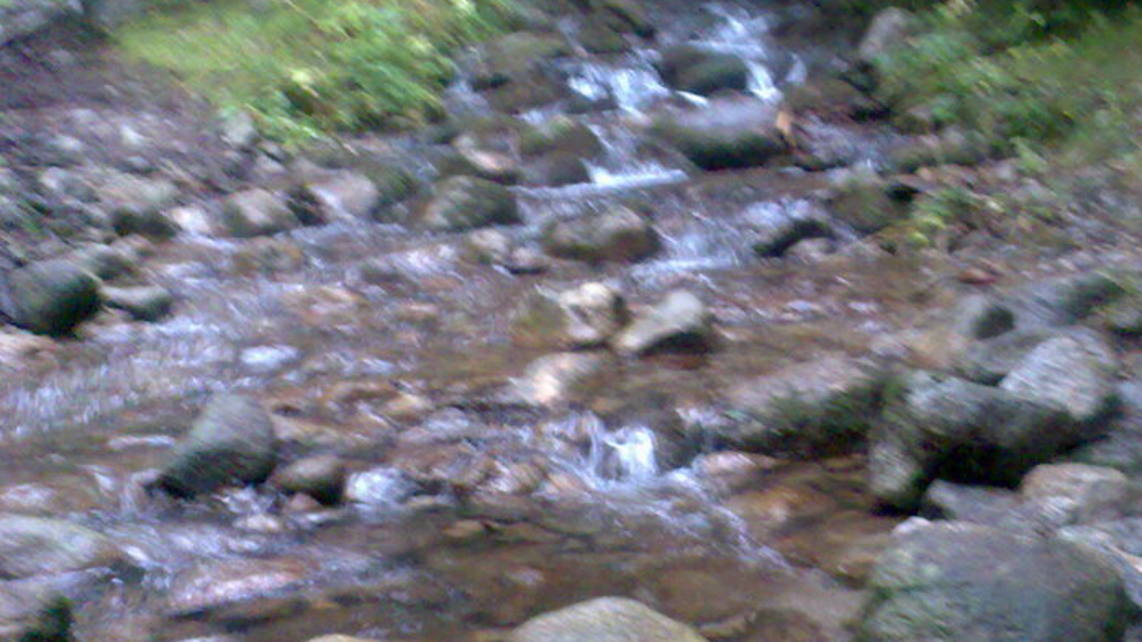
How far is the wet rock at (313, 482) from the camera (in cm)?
524.2
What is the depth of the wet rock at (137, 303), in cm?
729.7
